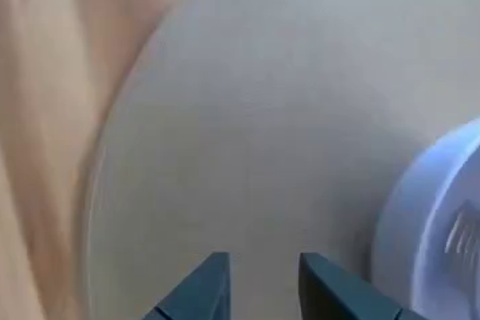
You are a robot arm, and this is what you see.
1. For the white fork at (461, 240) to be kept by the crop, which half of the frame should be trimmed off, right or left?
Left.
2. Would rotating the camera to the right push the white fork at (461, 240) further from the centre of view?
No.
